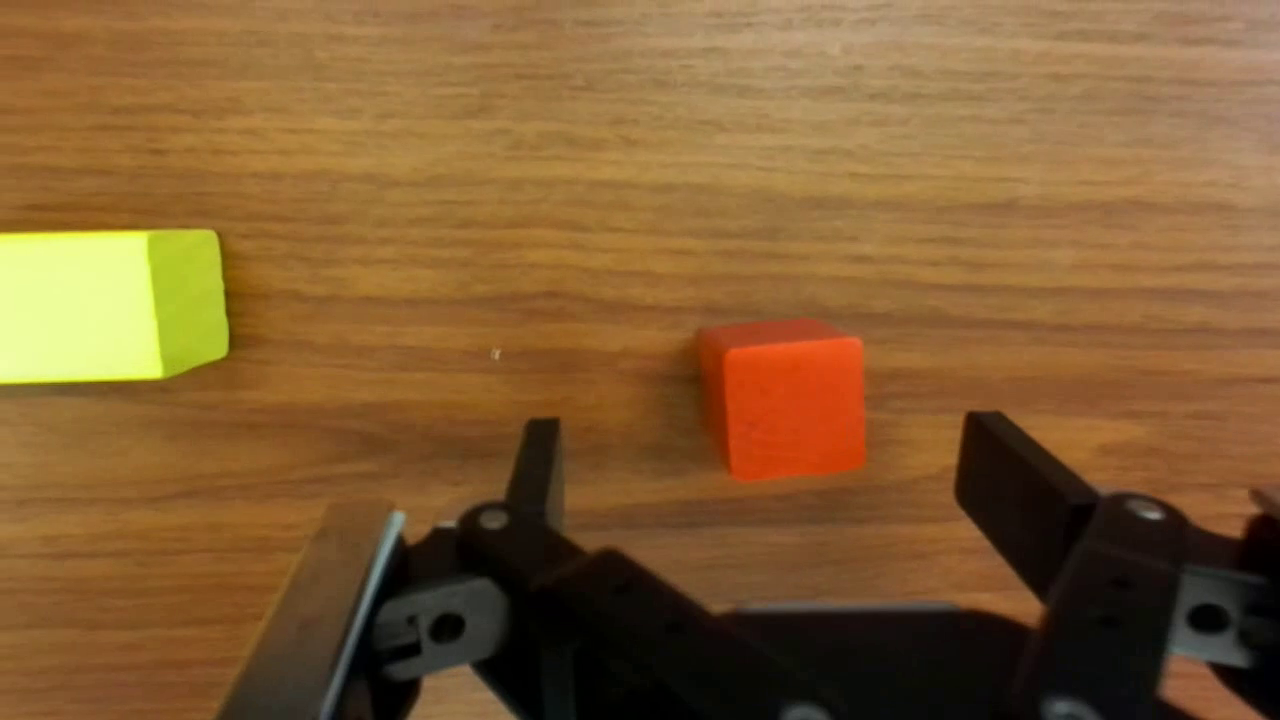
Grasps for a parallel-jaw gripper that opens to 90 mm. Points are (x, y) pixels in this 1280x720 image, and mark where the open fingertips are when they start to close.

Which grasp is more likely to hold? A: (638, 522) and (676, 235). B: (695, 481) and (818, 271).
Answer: B

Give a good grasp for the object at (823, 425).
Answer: [[658, 393], [874, 378]]

